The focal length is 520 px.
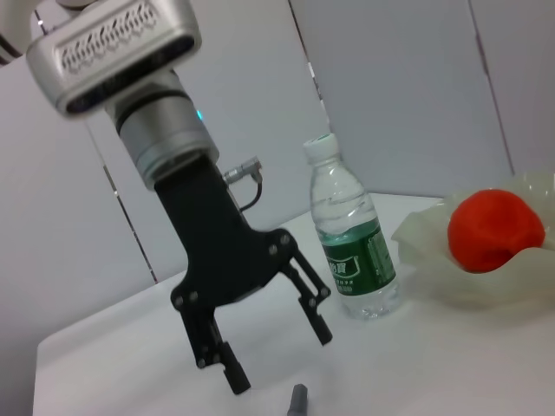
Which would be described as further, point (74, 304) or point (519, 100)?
point (74, 304)

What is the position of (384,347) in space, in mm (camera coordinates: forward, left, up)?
(448, -86, -118)

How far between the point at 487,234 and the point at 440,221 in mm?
86

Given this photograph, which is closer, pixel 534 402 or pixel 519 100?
pixel 534 402

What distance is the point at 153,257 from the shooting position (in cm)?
88.6

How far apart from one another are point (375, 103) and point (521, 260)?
485 mm

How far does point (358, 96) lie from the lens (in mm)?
872

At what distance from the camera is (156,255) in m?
0.888

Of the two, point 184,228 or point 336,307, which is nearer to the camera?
point 184,228

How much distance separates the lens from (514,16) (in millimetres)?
554

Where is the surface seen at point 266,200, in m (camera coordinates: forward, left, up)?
(0.957, 0.030, 0.016)

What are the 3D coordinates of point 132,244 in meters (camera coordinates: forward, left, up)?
(0.872, 0.250, -0.059)

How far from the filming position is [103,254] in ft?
2.809

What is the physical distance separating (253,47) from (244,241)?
653mm

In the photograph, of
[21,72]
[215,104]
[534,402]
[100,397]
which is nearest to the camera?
[534,402]

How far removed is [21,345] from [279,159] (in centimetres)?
51.9

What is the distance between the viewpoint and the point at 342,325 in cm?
51.2

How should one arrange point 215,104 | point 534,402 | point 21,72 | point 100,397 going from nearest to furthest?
point 534,402
point 100,397
point 21,72
point 215,104

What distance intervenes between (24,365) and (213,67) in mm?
565

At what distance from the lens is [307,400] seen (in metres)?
0.407

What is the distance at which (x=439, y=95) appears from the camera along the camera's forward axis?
0.704m

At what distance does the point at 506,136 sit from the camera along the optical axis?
2.068ft

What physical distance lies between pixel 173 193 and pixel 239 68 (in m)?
0.613
